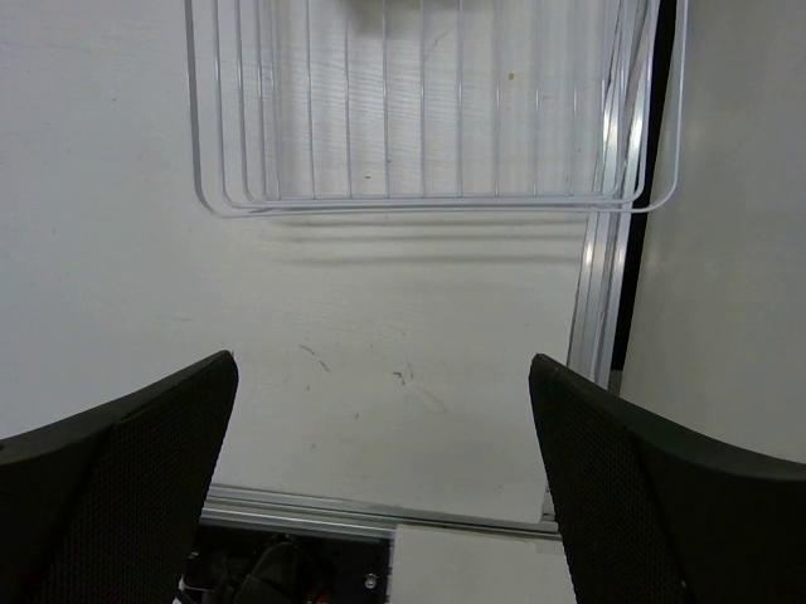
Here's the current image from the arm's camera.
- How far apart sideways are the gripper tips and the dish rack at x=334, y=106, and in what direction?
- 5.5 centimetres left
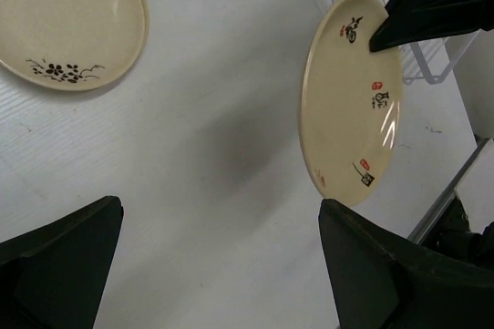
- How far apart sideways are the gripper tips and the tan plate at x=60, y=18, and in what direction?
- 15.4 centimetres left
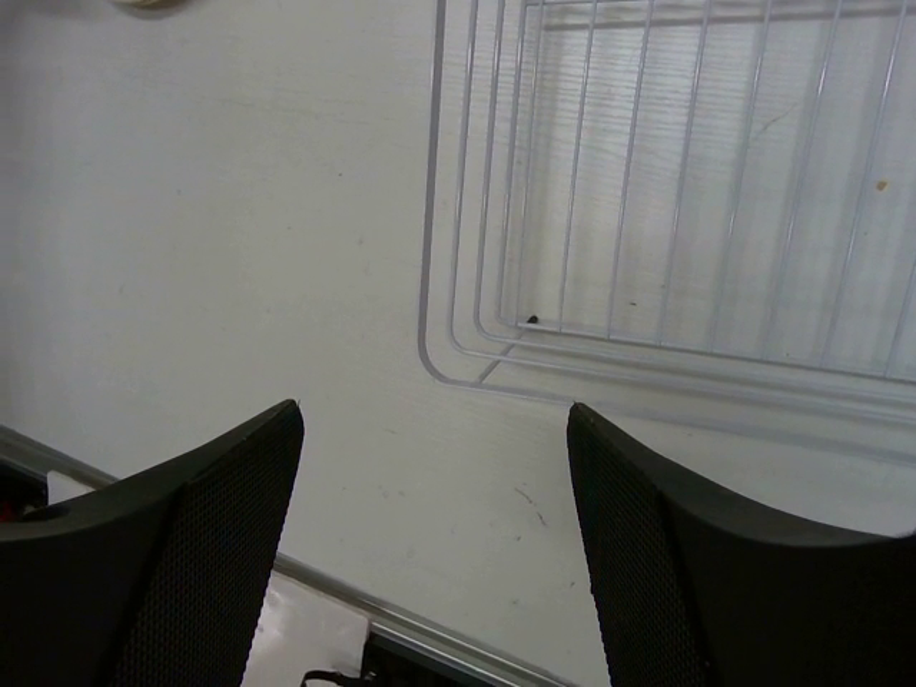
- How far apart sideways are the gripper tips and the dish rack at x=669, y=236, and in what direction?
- 13.6 centimetres right
